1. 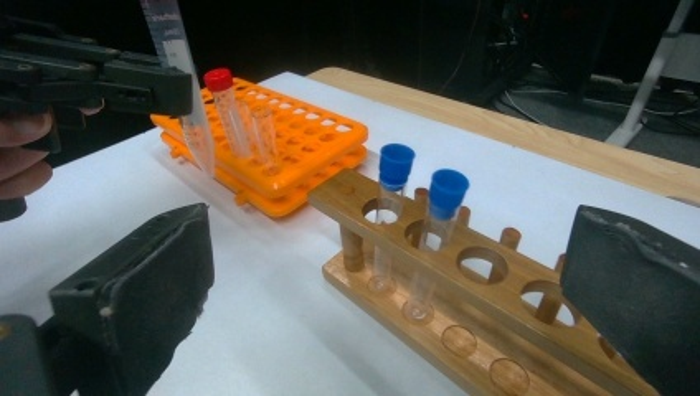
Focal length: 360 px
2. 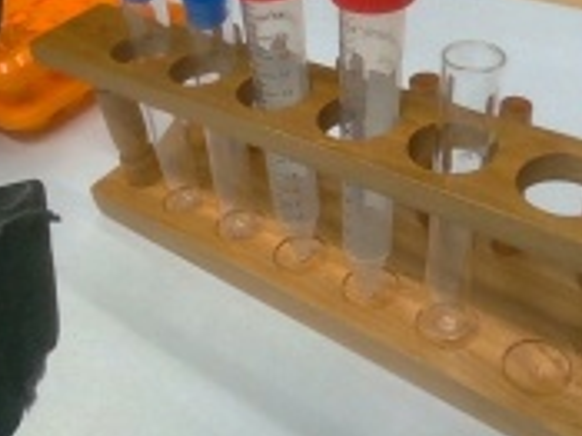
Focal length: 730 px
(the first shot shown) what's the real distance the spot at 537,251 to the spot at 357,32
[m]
1.457

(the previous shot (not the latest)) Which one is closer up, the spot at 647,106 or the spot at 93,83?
spot at 93,83

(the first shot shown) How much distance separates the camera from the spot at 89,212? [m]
0.359

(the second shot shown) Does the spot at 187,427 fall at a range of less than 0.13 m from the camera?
No

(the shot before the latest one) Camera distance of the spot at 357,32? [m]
1.520

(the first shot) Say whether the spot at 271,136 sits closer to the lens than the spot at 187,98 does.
No

